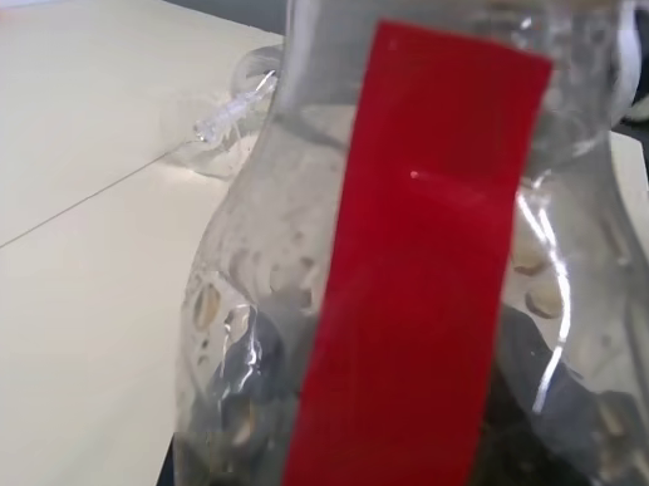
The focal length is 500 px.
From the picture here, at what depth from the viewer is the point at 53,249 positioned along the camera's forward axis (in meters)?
0.297

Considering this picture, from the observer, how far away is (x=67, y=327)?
252mm

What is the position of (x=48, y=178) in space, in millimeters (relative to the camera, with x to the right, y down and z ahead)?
(-198, -46, 354)

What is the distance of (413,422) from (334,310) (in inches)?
0.86

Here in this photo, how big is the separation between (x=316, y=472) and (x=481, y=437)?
0.92 inches

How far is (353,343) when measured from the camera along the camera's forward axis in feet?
0.250

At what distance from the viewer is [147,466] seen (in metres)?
0.204

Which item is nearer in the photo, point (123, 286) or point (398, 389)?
point (398, 389)

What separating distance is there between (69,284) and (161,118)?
0.220 meters

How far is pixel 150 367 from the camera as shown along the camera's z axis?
240 mm

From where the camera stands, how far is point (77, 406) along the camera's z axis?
220 mm

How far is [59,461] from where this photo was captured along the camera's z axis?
0.657ft

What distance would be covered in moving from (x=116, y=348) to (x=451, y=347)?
8.43 inches

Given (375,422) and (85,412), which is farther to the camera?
(85,412)

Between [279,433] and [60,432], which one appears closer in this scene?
[279,433]

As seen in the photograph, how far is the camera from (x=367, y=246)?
0.097 m

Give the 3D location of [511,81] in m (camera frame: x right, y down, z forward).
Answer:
(0.045, -0.039, 0.117)
